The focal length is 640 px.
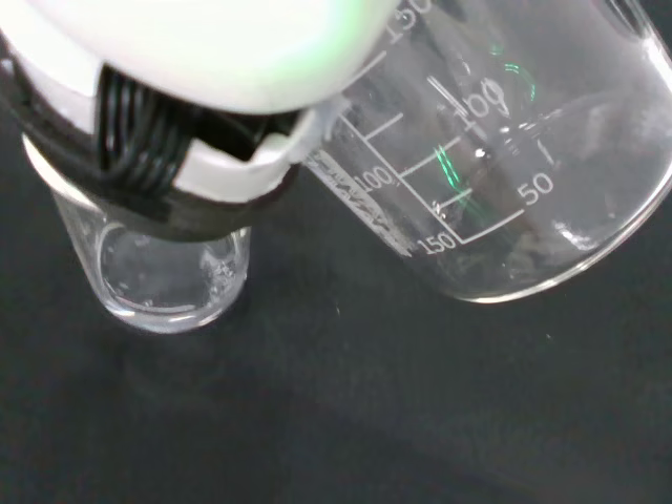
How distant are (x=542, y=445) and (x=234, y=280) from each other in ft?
0.473

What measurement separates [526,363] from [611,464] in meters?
0.051

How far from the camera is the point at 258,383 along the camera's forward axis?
25.7 centimetres

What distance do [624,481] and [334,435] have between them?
12.0cm

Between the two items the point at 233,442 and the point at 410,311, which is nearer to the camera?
the point at 233,442

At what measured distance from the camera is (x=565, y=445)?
0.872 ft

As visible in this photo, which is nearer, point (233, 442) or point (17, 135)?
point (233, 442)

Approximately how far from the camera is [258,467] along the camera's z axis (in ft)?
0.794

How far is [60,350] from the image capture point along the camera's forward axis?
0.821 ft

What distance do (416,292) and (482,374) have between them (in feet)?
0.148

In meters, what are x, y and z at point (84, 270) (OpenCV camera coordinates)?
(-0.104, 0.007, 0.263)

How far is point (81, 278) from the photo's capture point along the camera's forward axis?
0.869 feet

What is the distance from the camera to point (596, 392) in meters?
0.280

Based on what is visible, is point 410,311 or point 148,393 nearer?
point 148,393

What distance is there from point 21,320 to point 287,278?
4.17 inches

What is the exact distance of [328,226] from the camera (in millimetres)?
296

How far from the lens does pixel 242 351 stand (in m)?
0.262

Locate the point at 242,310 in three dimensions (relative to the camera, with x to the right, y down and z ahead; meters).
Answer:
(-0.041, 0.024, 0.270)

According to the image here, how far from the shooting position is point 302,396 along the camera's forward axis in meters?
0.257

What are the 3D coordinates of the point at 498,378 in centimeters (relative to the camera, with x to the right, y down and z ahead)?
(6.8, 5.4, 27.5)

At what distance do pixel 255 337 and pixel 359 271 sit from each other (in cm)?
5.6
